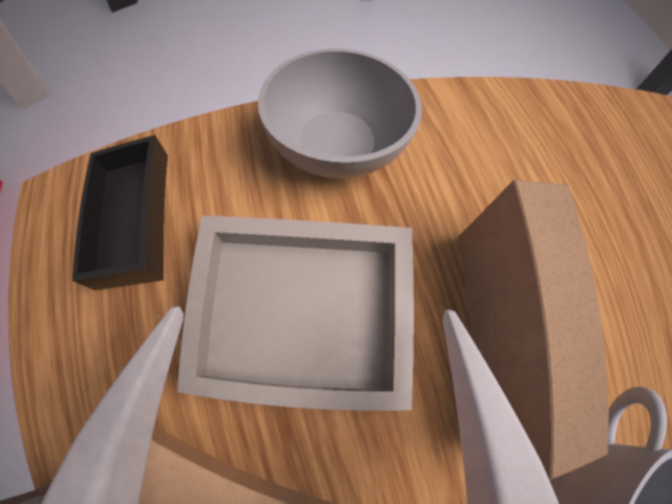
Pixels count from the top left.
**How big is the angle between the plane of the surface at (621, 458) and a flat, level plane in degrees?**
89

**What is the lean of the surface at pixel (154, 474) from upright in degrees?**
90

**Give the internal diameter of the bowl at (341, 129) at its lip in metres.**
0.082

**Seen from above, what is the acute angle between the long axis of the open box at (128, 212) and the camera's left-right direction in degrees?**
80

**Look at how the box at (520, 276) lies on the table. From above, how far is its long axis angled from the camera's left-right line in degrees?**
88

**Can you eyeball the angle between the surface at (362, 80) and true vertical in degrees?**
21

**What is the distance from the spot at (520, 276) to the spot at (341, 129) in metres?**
0.140

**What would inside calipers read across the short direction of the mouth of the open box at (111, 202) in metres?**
0.042

